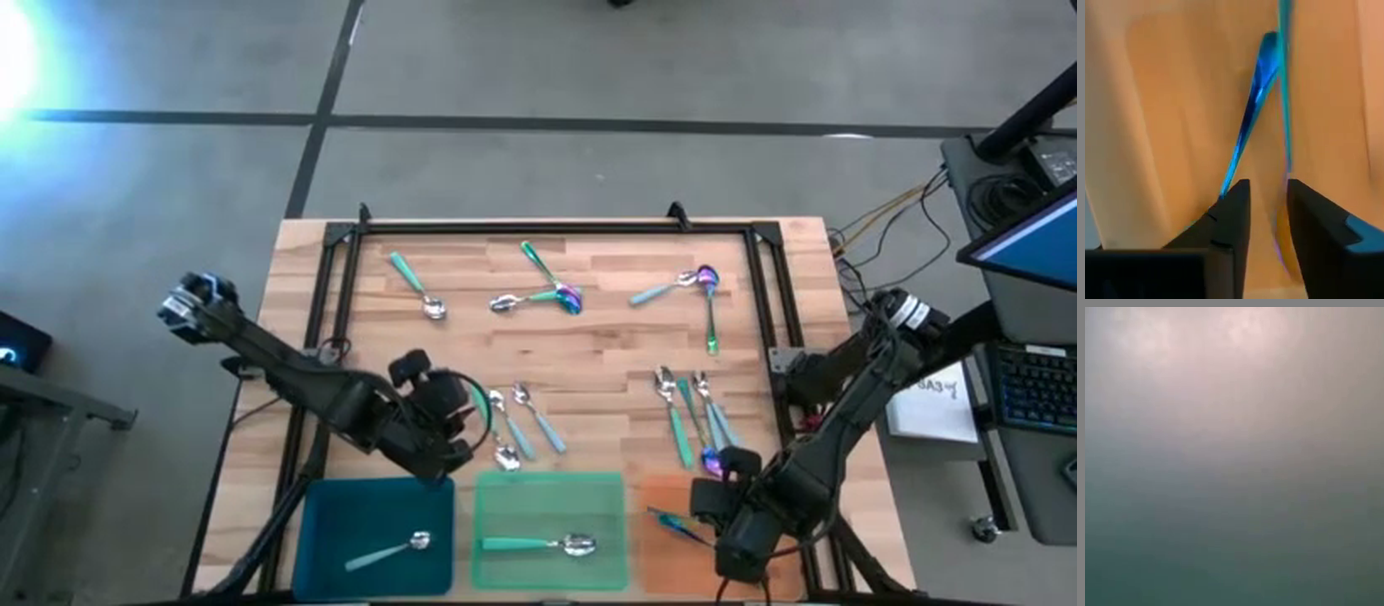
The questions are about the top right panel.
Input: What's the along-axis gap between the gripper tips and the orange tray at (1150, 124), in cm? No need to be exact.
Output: around 11 centimeters
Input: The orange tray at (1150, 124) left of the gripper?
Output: yes
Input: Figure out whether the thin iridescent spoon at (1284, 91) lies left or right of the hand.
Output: right
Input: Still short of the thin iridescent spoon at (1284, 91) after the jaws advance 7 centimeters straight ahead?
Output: yes
